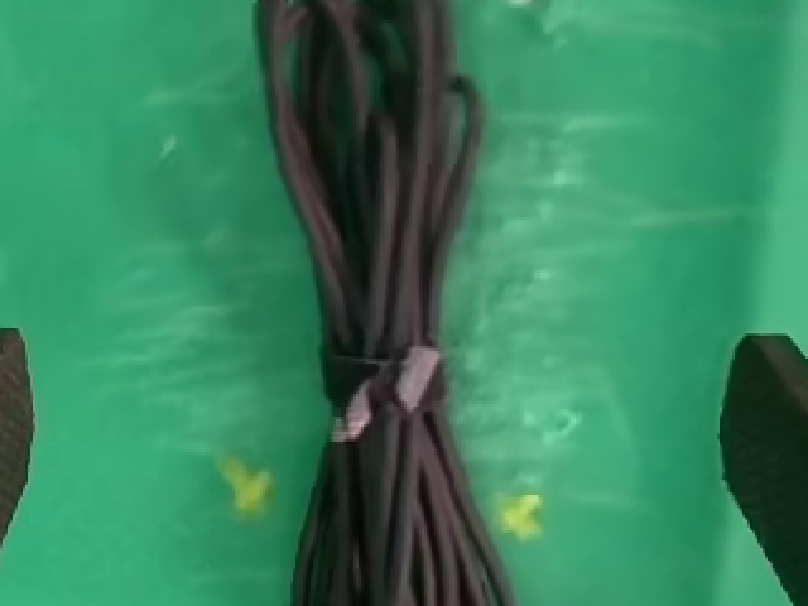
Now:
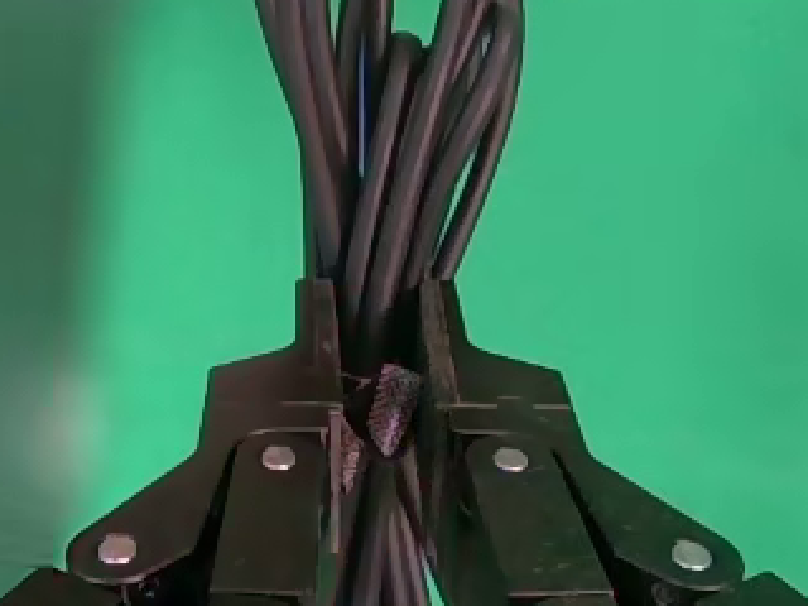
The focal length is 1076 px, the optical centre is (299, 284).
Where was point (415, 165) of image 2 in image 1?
moved
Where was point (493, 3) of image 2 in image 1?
moved
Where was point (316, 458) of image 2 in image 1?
on the gripper
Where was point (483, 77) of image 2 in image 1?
moved
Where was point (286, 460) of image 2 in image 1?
on the gripper
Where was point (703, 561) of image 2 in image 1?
on the gripper
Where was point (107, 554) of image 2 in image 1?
on the gripper
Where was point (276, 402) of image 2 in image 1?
on the gripper
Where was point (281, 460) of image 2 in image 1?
on the gripper
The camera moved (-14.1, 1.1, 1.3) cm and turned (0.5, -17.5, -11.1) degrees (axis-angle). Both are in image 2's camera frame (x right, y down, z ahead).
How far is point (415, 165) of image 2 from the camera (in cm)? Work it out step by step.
Match in image 1: it moved, so can't triangulate
Estimated depth ≈ 15.1 cm
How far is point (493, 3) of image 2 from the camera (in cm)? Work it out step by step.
Match in image 1: it moved, so can't triangulate
Estimated depth ≈ 15.0 cm
